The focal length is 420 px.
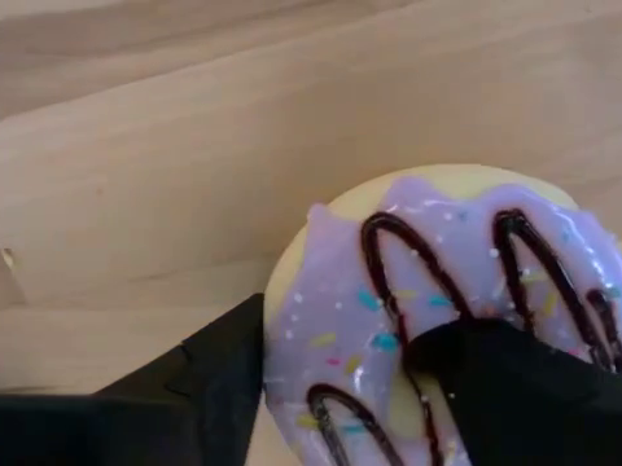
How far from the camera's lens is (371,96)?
94 millimetres

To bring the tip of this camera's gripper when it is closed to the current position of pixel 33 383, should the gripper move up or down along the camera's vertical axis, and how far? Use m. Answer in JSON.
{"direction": "down", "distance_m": 0.021}

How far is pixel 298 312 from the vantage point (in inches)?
3.23

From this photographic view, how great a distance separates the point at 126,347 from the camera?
10.9 cm

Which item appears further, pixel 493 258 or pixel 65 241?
pixel 65 241

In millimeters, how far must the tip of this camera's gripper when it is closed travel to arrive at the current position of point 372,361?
29

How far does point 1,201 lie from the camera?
3.75 inches

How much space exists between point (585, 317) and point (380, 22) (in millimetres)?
71

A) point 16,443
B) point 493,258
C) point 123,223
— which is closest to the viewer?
point 16,443

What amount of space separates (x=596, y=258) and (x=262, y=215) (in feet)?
0.22

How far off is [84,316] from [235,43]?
7.7 cm

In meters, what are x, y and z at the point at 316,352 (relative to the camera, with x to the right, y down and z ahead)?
(0.001, 0.023, 0.082)

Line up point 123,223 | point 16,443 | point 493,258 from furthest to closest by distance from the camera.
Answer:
1. point 123,223
2. point 493,258
3. point 16,443

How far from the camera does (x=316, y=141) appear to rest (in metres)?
0.10

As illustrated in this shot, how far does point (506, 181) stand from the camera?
0.258 feet

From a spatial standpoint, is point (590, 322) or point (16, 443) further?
point (590, 322)

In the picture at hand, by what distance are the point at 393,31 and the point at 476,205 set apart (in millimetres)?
42

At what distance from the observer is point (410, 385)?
8.4 cm

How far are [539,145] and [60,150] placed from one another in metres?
0.11

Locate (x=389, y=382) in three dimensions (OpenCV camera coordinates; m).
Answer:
(0.015, 0.030, 0.083)

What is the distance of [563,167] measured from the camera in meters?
0.10

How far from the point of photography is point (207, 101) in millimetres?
92

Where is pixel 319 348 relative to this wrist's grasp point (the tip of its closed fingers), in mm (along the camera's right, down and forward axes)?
(-5, 3, -28)

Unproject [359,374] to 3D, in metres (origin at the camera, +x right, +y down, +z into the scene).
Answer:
(0.009, 0.028, 0.082)

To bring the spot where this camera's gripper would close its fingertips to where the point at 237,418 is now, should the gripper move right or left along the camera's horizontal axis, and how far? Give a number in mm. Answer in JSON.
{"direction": "left", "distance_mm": 21}

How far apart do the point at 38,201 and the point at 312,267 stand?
67 millimetres

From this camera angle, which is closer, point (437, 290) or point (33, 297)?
point (437, 290)
